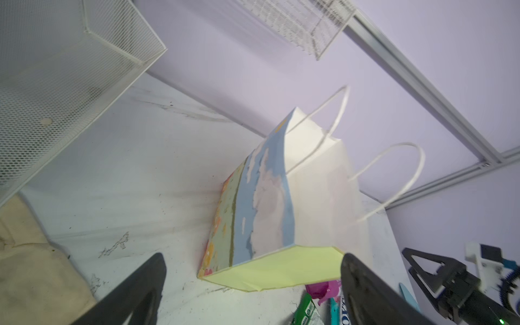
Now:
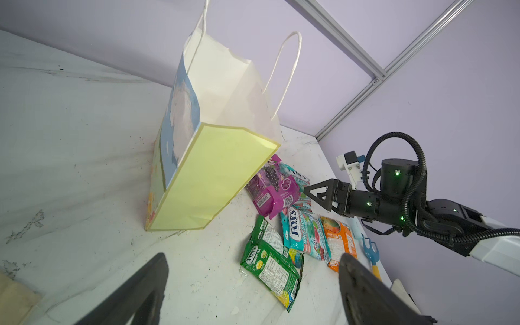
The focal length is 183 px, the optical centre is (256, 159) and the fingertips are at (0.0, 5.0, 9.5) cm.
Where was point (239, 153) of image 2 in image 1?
[316, 262]
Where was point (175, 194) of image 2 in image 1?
[239, 270]
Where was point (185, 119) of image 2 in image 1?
[274, 219]
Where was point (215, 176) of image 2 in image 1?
[284, 272]
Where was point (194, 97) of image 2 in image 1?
[289, 204]
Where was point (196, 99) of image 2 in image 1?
[291, 208]
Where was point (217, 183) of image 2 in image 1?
[281, 274]
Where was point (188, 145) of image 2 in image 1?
[272, 252]
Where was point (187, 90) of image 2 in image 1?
[282, 190]
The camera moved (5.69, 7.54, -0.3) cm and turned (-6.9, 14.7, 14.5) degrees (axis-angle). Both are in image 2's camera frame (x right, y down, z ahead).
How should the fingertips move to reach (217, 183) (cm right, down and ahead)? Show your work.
In image 1: (281, 274)
Lens distortion: small, but non-square pixels can throw off triangulation
Depth by eye ≈ 26.4 cm
Right of the camera ≈ -5.5 cm
Down from the camera ≈ 3.2 cm
From the fingertips = (right, down, depth) - fingertips = (-5.5, 3.2, 26.4) - (0.0, 5.0, 9.5) = (-5.5, -1.8, 16.9) cm
Between the fingers? no
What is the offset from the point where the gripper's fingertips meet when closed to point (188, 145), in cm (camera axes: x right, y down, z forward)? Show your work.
In image 1: (272, 252)
Lens distortion: small, but non-square pixels can throw off triangulation
Depth by eye ≈ 19.0 cm
Right of the camera = (x - centre x) × depth / focal length = (188 - 256) × 19.0 / 183 = -7.1 cm
Down from the camera = (y - centre y) × depth / focal length = (145 - 159) × 19.0 / 183 = -1.5 cm
From the fingertips = (right, down, depth) - fingertips = (-7.1, -1.5, 19.0) - (0.0, 5.0, 9.5) = (-7.1, -6.5, 9.5) cm
Between the fingers? no
